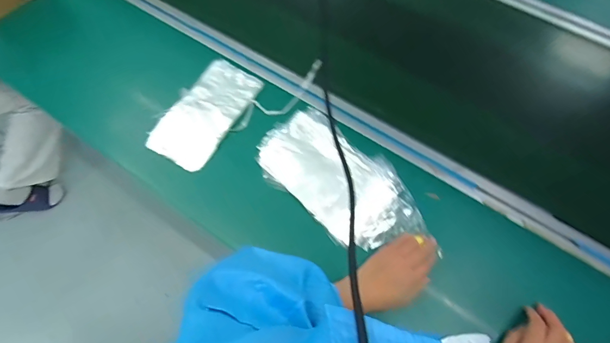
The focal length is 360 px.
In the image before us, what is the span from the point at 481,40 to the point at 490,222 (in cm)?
54.3

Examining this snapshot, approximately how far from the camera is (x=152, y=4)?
83.4cm

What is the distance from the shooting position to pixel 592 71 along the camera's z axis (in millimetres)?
902

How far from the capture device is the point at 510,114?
0.92m

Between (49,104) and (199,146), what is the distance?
0.35 m

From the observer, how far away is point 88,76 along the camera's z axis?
780 millimetres

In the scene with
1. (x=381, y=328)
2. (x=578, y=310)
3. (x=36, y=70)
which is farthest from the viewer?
(x=36, y=70)

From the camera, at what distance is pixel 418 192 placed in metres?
0.64

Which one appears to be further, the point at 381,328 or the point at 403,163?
the point at 403,163

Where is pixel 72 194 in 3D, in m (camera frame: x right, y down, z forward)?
(-1.018, 0.101, 1.571)

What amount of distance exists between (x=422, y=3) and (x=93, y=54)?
0.85 meters

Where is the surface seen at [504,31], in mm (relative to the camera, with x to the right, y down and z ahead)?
(521, -365, 935)

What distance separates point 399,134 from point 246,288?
46.9 cm

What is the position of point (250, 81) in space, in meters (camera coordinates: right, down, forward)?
(-0.109, -0.179, 0.714)

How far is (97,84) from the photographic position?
0.78m

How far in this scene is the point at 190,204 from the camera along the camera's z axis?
0.64 meters

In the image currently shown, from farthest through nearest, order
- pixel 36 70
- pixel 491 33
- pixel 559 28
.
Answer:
1. pixel 491 33
2. pixel 559 28
3. pixel 36 70

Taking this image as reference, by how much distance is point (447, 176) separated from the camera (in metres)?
0.64

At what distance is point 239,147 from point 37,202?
1.26m

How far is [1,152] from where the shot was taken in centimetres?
134.2

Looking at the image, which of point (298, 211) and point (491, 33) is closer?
point (298, 211)

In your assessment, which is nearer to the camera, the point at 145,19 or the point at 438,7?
the point at 145,19

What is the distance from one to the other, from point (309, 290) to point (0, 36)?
929mm
